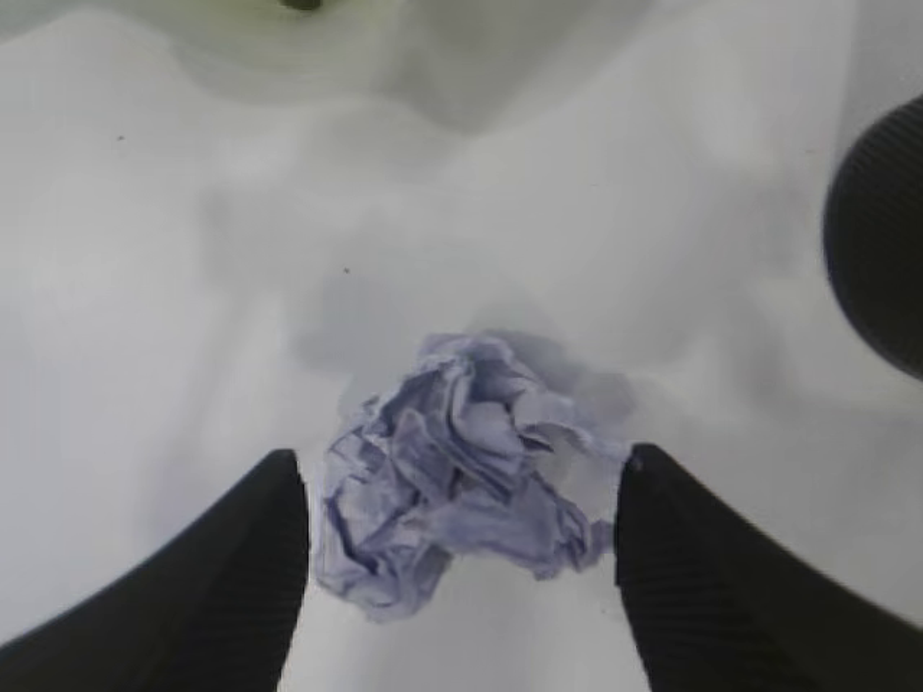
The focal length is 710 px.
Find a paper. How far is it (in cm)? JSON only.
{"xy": [462, 492], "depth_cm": 13.9}
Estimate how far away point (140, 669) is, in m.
0.062
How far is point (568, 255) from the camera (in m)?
0.191
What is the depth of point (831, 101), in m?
0.193
